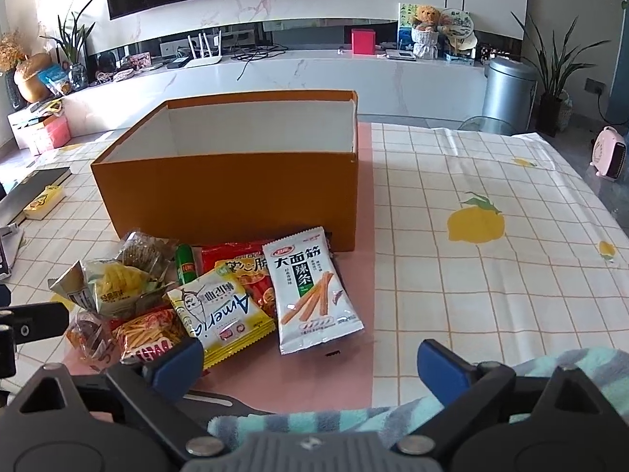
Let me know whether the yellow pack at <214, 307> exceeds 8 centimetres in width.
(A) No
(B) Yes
A

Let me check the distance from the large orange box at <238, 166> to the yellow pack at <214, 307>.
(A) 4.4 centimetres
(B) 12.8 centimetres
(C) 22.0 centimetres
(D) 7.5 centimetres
B

